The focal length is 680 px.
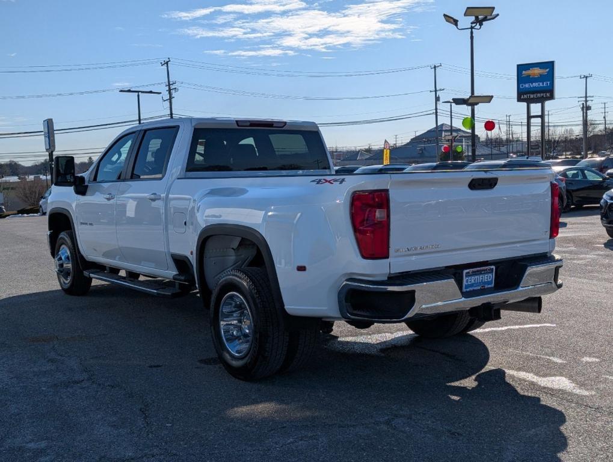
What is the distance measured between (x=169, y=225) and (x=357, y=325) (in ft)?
7.06

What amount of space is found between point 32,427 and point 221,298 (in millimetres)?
1656

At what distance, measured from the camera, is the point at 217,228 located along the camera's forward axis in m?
5.34

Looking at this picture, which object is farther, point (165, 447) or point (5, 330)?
point (5, 330)

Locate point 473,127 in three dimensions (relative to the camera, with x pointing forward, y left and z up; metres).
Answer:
(29.52, -7.18, 4.47)

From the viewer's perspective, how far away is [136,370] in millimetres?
5395

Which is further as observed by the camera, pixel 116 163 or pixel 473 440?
pixel 116 163

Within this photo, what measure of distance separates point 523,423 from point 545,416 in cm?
20

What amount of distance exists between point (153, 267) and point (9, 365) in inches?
63.1

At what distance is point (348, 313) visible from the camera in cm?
441

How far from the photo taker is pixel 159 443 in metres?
3.94

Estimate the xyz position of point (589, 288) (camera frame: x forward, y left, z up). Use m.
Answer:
(8.56, -3.53, -0.72)

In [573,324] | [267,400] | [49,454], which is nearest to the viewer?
[49,454]

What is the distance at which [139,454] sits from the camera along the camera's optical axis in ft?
12.4

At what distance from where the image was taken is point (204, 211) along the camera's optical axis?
218 inches

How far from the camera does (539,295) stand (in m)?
5.19

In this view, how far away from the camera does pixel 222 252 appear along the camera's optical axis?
18.8 feet

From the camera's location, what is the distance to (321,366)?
547 centimetres

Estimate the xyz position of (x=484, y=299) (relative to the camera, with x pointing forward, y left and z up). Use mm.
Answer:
(4797, -1247, -482)

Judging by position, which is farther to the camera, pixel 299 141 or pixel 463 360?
pixel 299 141

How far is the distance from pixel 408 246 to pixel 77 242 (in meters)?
5.10

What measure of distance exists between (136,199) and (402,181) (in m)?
3.27

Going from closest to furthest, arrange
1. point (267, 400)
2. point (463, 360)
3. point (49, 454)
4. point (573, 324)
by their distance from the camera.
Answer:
point (49, 454) → point (267, 400) → point (463, 360) → point (573, 324)
